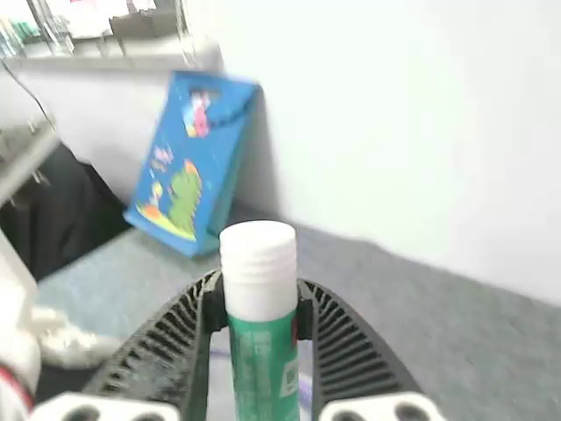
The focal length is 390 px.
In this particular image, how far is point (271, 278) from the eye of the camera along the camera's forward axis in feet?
0.356

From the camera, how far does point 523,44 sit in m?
0.354

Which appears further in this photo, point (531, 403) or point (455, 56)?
point (455, 56)

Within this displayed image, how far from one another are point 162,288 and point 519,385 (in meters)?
0.428

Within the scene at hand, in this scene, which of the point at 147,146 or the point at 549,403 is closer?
the point at 549,403

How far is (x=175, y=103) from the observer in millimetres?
659

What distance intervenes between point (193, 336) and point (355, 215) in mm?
484

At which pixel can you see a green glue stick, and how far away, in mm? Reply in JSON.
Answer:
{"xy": [259, 324], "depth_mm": 112}

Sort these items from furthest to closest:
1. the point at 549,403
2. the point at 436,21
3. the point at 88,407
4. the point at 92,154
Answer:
the point at 92,154 → the point at 436,21 → the point at 549,403 → the point at 88,407

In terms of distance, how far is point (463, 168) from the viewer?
0.438 meters

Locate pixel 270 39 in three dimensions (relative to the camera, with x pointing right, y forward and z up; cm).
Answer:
(-2.5, 52.3, 22.7)

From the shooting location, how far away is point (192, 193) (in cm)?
59.7

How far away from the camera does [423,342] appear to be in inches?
16.45

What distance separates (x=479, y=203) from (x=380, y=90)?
17.0 cm

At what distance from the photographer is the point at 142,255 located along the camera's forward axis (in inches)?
24.74

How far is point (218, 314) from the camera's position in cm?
11.5

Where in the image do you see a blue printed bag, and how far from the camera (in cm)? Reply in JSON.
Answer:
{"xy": [194, 167], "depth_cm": 60.7}

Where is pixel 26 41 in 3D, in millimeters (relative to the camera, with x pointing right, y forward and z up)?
(-806, 1209, 520)

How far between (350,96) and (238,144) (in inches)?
6.85
